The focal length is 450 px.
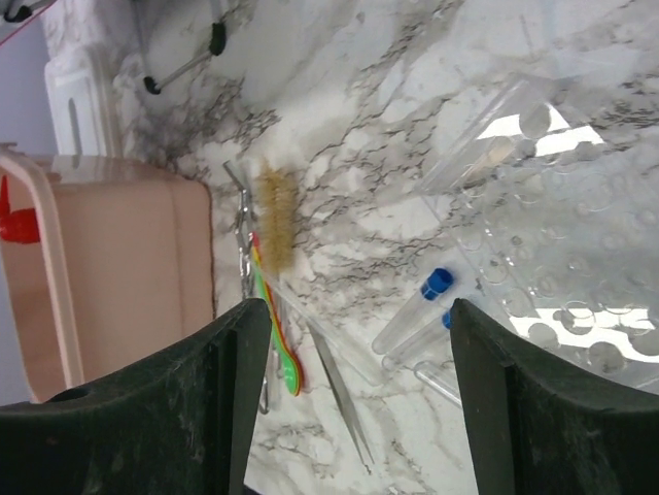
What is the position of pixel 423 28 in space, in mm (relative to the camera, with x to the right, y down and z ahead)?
(53, -121, 243)

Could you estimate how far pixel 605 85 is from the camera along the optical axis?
0.597 feet

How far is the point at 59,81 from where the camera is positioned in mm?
671

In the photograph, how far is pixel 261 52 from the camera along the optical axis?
35.2 centimetres

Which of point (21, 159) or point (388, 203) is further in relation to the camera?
point (21, 159)

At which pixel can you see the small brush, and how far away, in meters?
(275,216), 0.350 meters

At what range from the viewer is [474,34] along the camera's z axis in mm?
222

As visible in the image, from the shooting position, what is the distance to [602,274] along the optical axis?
0.197m

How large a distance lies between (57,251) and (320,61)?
0.773ft

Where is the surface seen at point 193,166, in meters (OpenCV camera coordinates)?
(-0.136, -0.081, 0.466)

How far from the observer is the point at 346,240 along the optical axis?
12.64 inches

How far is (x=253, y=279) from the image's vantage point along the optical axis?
420 mm

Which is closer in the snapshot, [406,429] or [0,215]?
[406,429]

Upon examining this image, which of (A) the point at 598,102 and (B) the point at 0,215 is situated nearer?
(A) the point at 598,102

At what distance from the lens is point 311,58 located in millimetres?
313

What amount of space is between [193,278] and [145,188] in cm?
10.1

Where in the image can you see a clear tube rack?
(604,278)

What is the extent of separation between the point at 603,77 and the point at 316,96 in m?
0.188

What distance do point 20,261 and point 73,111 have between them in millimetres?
243
